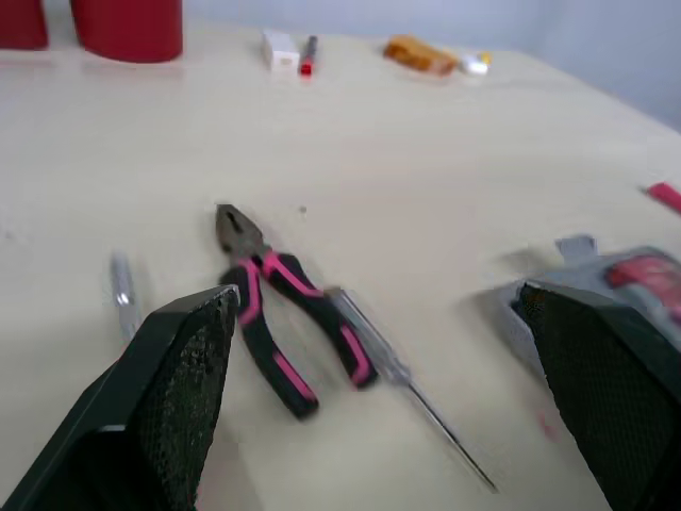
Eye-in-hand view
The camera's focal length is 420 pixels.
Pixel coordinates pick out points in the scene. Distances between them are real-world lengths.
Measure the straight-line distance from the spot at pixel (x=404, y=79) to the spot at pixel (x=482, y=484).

21.5 inches

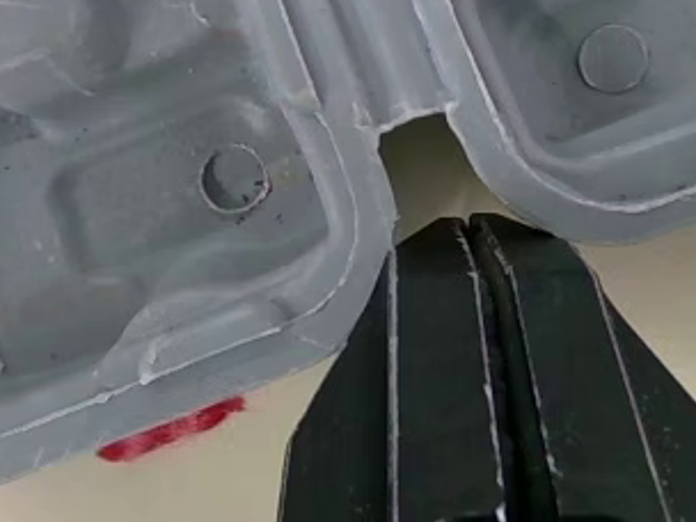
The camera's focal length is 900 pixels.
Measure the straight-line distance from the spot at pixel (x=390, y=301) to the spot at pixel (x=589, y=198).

1.0 inches

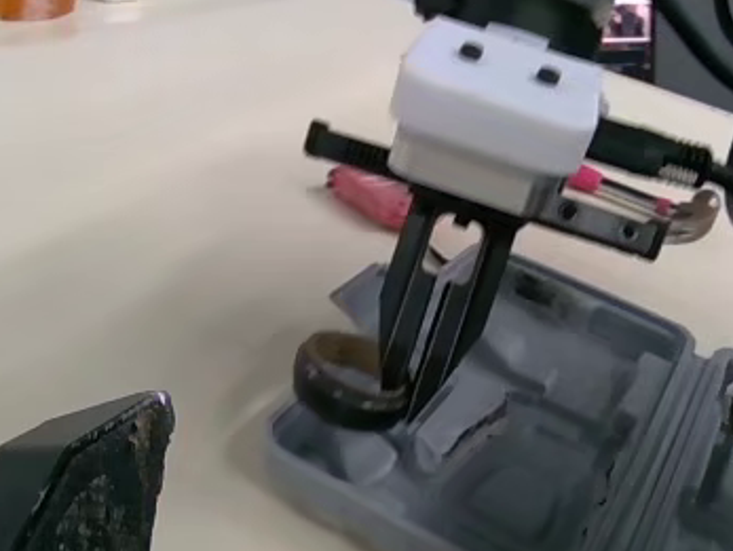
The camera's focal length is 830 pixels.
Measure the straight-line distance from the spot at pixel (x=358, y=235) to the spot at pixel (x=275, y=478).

7.4 inches

